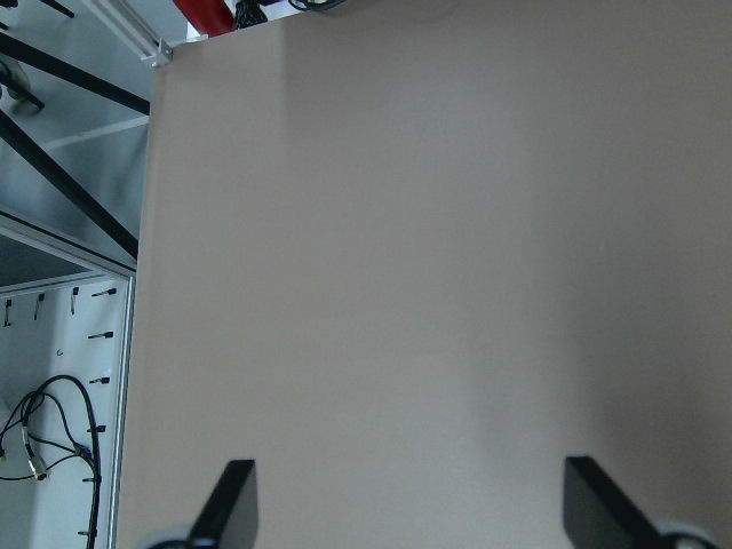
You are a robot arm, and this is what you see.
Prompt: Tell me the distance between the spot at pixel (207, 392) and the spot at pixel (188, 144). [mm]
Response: 296

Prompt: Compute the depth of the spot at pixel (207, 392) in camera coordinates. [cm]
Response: 55.4

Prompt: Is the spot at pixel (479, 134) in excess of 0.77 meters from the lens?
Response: No.

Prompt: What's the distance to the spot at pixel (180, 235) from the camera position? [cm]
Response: 61.0

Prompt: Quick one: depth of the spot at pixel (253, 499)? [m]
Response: 0.135

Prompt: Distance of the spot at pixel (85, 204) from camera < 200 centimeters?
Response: Yes.

